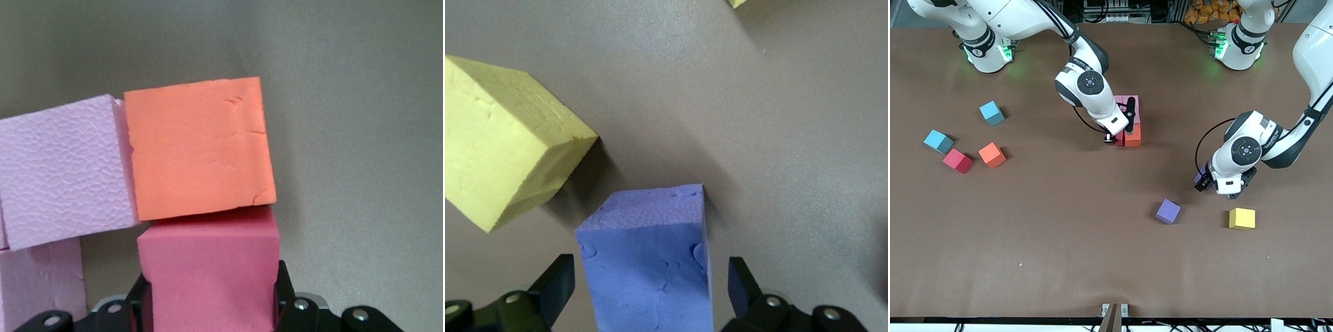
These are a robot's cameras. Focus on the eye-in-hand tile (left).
nearer the camera? the red block at [209, 280] or point [174, 45]
red block at [209, 280]

How far away does the orange block at [198, 149] sit from the point where this was shot, in cm?
14.2

How far does the camera sit from point [258, 203], in cm?
13.9

From this vantage point, how far off is point [217, 37], in cm?
20.5

